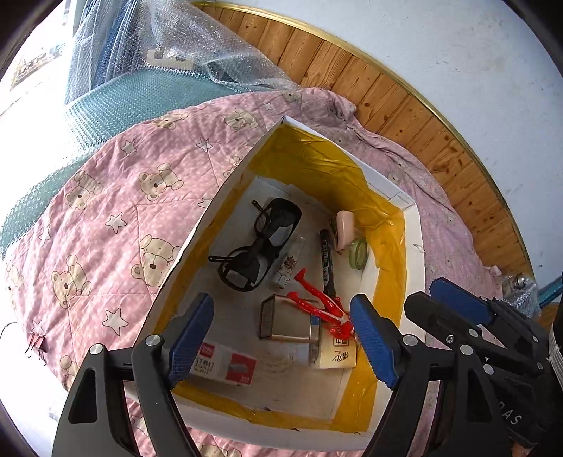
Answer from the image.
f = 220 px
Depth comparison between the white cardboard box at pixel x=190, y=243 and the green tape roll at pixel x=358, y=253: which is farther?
green tape roll

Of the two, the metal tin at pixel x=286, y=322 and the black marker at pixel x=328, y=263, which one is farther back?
black marker

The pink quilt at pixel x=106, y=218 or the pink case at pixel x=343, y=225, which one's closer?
pink quilt

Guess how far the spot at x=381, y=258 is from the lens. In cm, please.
29.7

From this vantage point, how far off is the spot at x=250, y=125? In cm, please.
34.9

